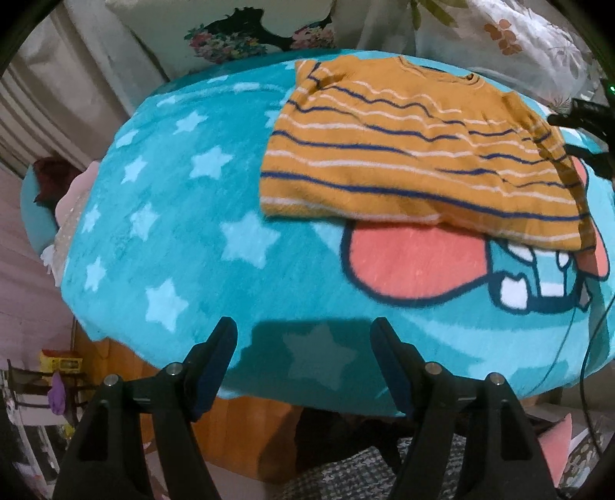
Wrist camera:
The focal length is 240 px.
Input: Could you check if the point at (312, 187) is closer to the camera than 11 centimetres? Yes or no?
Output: No.
